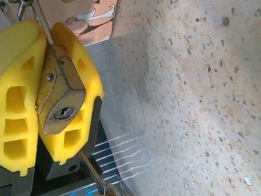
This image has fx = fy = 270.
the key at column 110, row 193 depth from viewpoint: 3.5 in
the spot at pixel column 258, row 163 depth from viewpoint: 3.9 in
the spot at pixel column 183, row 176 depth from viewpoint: 7.3 in
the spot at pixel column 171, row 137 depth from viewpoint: 7.2 in
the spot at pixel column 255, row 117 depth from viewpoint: 3.6 in
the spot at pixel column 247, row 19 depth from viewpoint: 3.2 in
